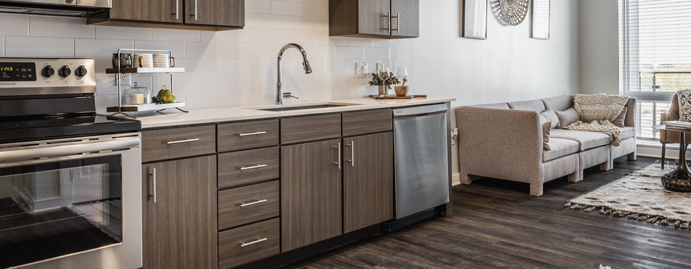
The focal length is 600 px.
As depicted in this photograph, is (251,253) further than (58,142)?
Yes

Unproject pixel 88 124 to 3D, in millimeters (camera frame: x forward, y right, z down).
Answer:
(2362, -975, -40)

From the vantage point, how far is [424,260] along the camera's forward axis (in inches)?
128

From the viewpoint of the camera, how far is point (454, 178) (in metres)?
5.31

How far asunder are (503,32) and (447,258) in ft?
11.0

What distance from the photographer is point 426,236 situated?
3.72 metres

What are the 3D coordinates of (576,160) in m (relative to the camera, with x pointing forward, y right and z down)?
(5.29, 2.11, 0.24)

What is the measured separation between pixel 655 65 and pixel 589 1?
1.12m

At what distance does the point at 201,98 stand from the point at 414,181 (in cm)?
143

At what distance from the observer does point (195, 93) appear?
3.40m

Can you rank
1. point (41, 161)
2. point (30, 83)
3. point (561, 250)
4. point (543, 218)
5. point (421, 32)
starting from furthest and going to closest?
point (421, 32) → point (543, 218) → point (561, 250) → point (30, 83) → point (41, 161)

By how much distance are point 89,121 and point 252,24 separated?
139cm

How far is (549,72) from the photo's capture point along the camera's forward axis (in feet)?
22.2

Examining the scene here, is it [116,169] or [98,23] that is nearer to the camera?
[116,169]

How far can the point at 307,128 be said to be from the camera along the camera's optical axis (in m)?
3.22

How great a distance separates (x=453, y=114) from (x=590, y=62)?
294 cm

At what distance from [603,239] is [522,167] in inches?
54.2

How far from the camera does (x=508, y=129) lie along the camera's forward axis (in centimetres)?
491

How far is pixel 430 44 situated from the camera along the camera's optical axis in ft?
16.5

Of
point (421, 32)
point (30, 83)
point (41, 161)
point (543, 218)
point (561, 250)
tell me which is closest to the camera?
point (41, 161)

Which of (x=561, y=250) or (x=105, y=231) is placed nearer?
(x=105, y=231)

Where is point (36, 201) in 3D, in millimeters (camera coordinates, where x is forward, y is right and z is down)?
(2269, -1116, 243)

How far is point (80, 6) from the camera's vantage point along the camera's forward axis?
2623 mm
